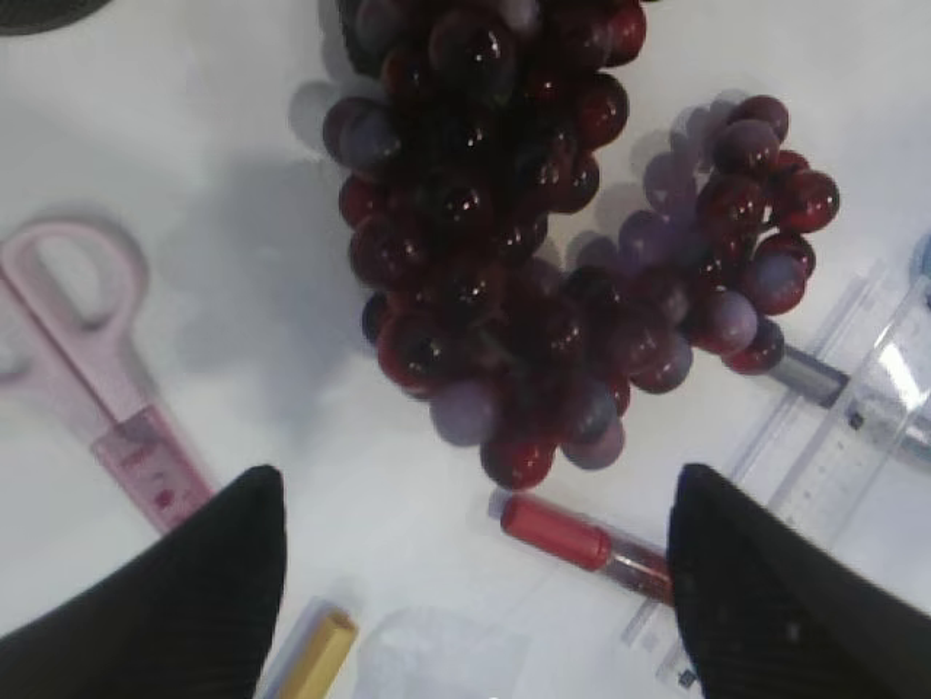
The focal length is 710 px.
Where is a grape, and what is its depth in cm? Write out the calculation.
Pixel: (764, 353)
Edge pixels: (739, 373), (780, 329)
Apparent size = sqrt((780 - 739)**2 + (373 - 329)**2) = 60 px
Real size ~ 1.7 cm
Distance = focal length * real size / apparent size = 710 * 1.7 / 60 = 20.1 cm
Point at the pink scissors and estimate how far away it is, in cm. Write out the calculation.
Pixel: (79, 370)
Edge pixels: (41, 223), (118, 483)
Apparent size = sqrt((118 - 41)**2 + (483 - 223)**2) = 271 px
Real size ~ 6.8 cm
Distance = focal length * real size / apparent size = 710 * 6.8 / 271 = 17.8 cm
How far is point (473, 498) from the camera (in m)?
0.22
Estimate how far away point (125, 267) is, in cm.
18.7
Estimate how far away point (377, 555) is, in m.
0.21
